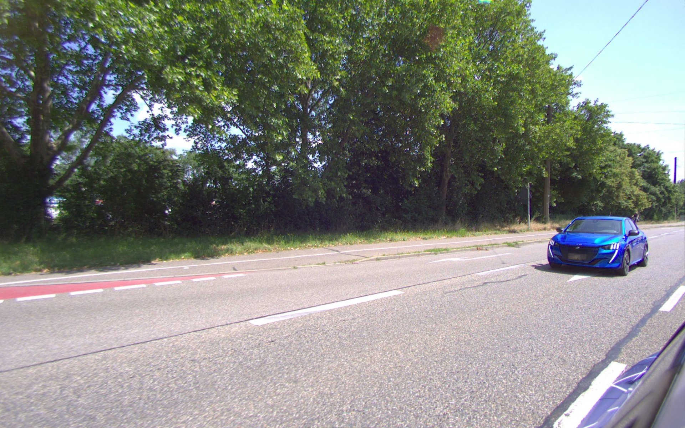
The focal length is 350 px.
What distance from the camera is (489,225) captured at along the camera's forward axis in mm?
24725

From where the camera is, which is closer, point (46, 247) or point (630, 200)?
point (46, 247)

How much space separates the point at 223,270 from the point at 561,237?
8.99m

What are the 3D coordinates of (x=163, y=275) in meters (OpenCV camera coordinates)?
(-4.06, 1.47, 8.24)

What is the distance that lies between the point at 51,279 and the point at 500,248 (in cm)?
1510

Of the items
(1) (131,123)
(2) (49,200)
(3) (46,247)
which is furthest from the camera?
(1) (131,123)

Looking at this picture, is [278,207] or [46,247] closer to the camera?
[46,247]

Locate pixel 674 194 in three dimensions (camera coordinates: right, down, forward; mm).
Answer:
(52015, -2223, 54801)

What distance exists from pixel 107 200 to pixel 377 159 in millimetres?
17612

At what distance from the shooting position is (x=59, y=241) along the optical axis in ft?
43.9

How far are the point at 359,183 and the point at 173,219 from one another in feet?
38.3

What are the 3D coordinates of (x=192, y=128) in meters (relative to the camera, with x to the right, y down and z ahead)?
(-9.61, -5.15, 23.34)

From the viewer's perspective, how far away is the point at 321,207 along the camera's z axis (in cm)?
1989

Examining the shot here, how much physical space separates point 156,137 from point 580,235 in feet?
71.4

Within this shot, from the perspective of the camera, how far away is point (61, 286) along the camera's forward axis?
23.4ft

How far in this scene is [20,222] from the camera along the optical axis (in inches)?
518

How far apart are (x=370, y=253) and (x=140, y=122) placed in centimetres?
1687

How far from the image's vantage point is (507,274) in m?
8.53

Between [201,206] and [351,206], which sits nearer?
[201,206]

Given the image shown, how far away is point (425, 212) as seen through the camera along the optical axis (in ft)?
80.2

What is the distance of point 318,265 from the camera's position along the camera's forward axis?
1008 cm

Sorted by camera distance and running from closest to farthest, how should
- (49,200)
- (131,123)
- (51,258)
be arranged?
(51,258) < (49,200) < (131,123)

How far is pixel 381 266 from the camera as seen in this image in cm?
974
